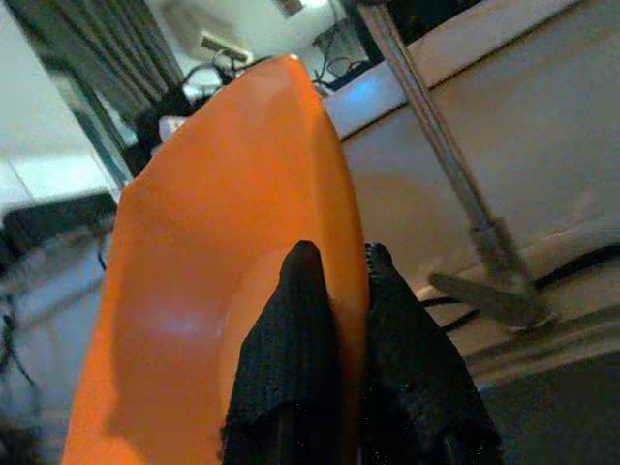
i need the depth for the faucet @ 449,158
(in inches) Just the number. 11.3
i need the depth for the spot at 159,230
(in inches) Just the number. 8.8
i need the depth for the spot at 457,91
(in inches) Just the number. 12.4
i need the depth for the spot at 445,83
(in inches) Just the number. 12.4
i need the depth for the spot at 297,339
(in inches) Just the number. 2.5
